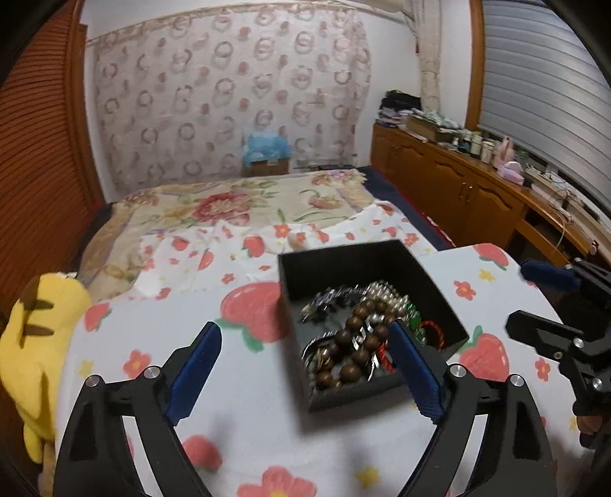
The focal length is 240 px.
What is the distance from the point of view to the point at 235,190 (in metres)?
1.10

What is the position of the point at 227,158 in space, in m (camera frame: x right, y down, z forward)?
(-0.649, -0.845, 1.747)

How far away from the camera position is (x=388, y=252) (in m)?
0.23

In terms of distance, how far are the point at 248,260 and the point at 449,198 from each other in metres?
1.32

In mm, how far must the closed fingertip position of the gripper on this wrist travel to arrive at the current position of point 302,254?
90

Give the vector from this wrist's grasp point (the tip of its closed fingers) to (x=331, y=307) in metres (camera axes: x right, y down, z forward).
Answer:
(0.026, 0.013, 0.102)

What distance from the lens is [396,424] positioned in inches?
5.67

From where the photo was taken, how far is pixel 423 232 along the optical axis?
853mm

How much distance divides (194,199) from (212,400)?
1.08 metres

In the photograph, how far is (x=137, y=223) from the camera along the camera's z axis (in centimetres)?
81.0

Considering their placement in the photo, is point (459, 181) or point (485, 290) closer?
point (485, 290)

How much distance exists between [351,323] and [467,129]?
6.468 ft

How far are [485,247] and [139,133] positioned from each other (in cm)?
217.0

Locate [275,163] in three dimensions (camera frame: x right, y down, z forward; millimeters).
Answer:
(-223, -736, 1674)

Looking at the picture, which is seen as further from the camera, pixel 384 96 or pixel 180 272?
pixel 384 96

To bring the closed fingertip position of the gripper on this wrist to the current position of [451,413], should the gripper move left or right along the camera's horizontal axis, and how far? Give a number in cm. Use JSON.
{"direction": "right", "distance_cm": 4.4}

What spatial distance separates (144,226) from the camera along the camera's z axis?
80.6cm

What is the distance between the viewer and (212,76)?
4.164 feet

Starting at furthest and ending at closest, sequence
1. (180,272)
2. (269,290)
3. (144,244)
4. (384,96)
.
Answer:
(384,96), (144,244), (180,272), (269,290)

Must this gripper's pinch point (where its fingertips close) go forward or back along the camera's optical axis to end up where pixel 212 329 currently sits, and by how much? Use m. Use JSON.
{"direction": "back", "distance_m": 0.036}

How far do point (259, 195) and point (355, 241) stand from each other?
1.767 feet

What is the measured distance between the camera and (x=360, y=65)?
4.751ft

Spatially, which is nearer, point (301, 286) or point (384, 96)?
point (301, 286)

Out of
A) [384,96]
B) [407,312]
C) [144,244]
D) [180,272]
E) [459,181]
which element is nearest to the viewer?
[407,312]

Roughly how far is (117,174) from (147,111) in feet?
2.01

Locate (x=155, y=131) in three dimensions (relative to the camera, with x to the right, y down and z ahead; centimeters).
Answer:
(-118.9, -101.9, 137.5)

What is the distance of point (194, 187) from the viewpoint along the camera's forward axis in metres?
1.13
